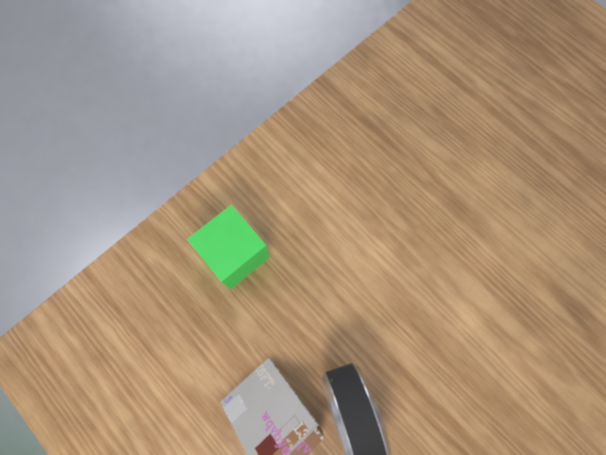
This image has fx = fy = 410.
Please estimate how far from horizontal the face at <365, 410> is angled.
12°.
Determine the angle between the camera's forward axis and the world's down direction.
16°.
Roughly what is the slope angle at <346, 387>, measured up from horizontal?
43°.
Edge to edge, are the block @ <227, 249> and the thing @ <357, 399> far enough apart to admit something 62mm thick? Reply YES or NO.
YES.
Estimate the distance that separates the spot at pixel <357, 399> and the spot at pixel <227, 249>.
173mm.
